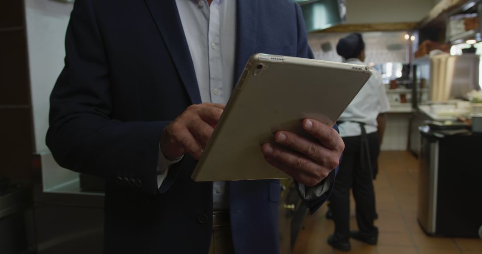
Report the depth difference of the black trousers at (359, 186) with respect to pixel (54, 175). Use a full sentence.
Answer: Along the optical axis, the black trousers at (359, 186) are offset behind pixel (54, 175) by 1.35m.
Can you see whether the dark blue head wrap or pixel (238, 54) is farther from the camera? Use a full sentence.
Answer: Seen from the camera, of the dark blue head wrap and pixel (238, 54) the further one is the dark blue head wrap.
Of the two, the kitchen worker at (359, 152) and pixel (78, 50), which one is farther back? Use a full sentence.
Answer: Given the kitchen worker at (359, 152) and pixel (78, 50), the farther one from the lens is the kitchen worker at (359, 152).
depth from camera for pixel (284, 11)
Use a full sentence.
Answer: The photo places pixel (284, 11) at a depth of 2.28m.
Give me the direct distance from the black trousers at (359, 186) to the kitchen worker at (359, 152). Use a full sentence.
Answer: The vector from the black trousers at (359, 186) to the kitchen worker at (359, 152) has a length of 0.29m.
Can you estimate how far the dark blue head wrap at (351, 46) is from pixel (284, 11)? Use a full sentence.
Answer: The distance separating pixel (284, 11) and the dark blue head wrap at (351, 46) is roughly 2.07m.
